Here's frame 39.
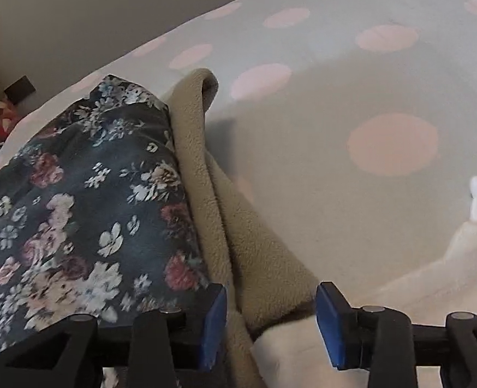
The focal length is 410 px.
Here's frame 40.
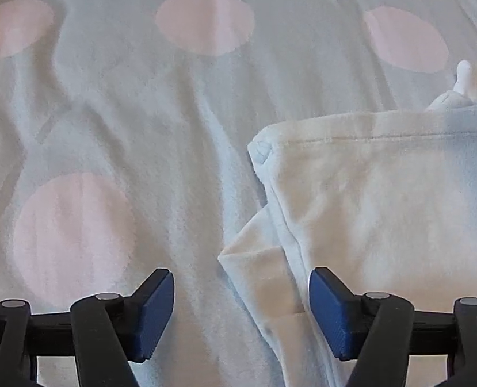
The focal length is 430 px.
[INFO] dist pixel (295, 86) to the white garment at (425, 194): 4.0 inches.
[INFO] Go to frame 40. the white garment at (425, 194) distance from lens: 8.8 inches.
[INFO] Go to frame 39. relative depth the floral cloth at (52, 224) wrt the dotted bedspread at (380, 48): -6.3 inches.
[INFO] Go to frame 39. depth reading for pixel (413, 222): 9.5 inches.
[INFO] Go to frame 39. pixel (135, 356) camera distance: 3.2 inches.
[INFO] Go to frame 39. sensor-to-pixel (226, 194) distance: 10.0 inches.
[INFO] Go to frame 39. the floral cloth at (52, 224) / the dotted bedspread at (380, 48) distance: 13.9 inches.
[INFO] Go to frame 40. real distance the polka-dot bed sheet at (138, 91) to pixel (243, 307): 5.5 inches.
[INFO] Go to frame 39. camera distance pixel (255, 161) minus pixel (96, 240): 4.7 inches.
